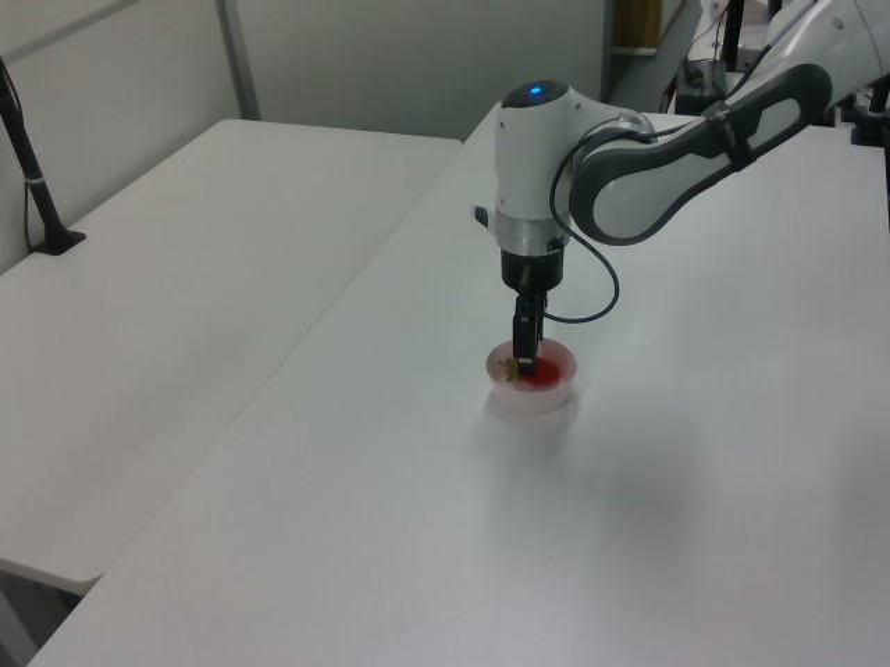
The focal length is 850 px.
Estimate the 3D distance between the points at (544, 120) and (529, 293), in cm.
21.2
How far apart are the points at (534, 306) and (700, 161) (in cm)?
27.2
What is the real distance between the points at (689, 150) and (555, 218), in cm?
17.8
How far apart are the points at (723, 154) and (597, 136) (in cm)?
13.2
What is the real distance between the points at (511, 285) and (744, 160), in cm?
30.1
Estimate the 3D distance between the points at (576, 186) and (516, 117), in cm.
10.1
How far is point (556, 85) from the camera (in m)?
0.878
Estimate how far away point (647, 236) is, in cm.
84.7
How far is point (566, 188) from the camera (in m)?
0.923
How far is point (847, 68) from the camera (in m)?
0.785
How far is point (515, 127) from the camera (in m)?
0.872
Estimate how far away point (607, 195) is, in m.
0.810
